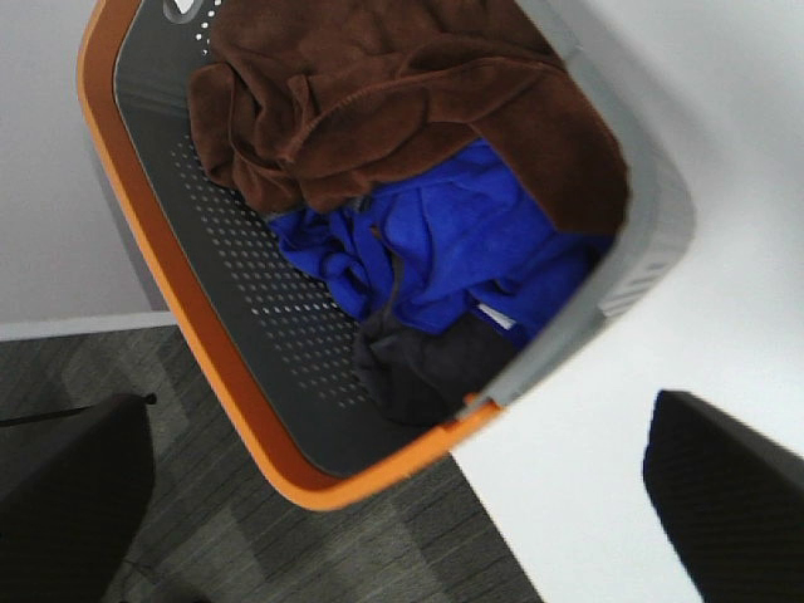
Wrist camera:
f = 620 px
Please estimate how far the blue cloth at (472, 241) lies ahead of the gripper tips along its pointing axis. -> Approx. 27.5cm.
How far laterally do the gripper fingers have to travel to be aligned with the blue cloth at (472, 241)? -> Right 5.1cm.
